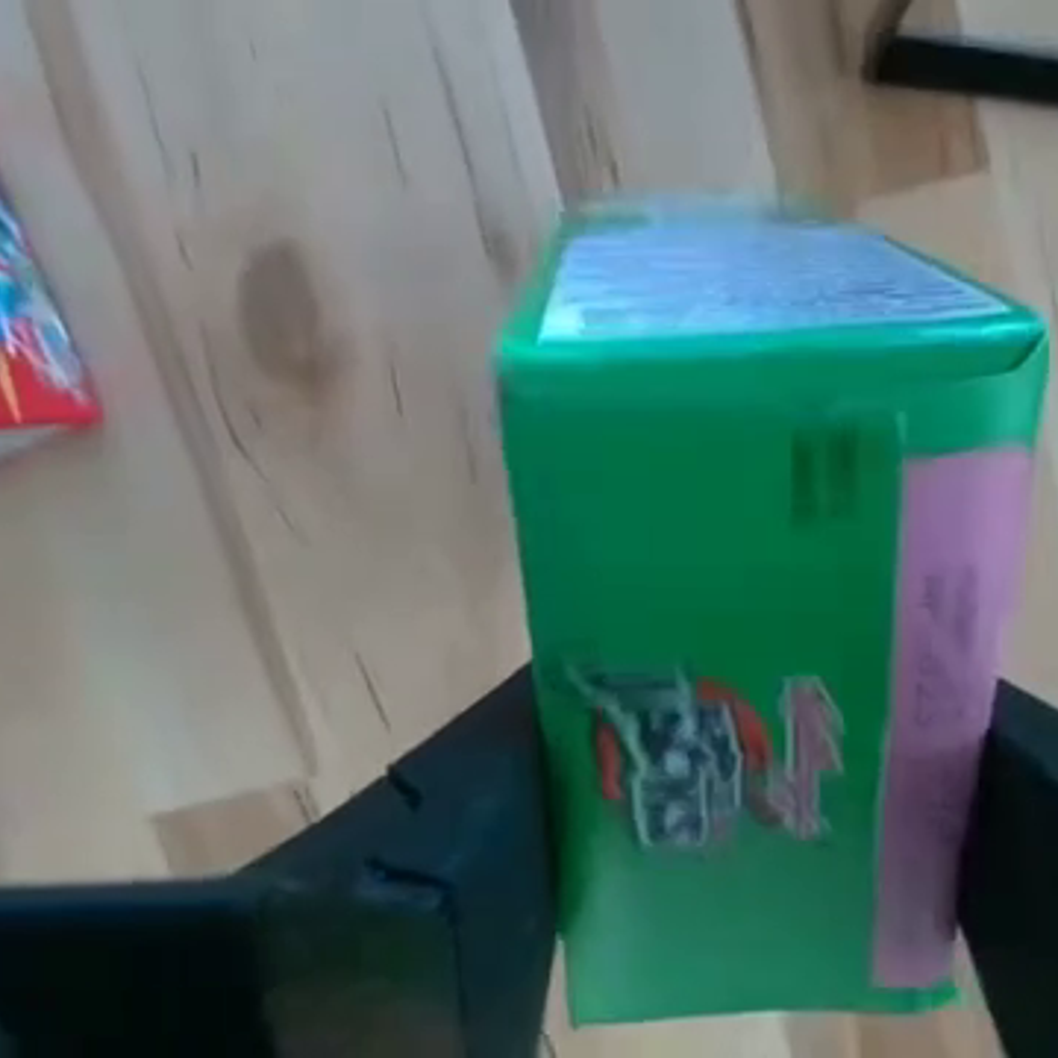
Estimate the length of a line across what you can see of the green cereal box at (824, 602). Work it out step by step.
Actual span ~ 4.0 cm
Opposite edges: (528, 614), (1012, 596)
Apparent span = sqrt((1012 - 528)**2 + (614 - 596)**2) = 484 px
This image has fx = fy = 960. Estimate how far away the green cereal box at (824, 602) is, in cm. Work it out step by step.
Depth = focal length * actual span / apparent span = 960 * 4.0 / 484 = 7.9 cm
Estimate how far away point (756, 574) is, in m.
0.08
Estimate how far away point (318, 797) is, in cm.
22.1
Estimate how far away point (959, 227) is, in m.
0.20
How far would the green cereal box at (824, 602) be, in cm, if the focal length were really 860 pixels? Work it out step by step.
Depth = focal length * actual span / apparent span = 860 * 4.0 / 484 = 7.1 cm
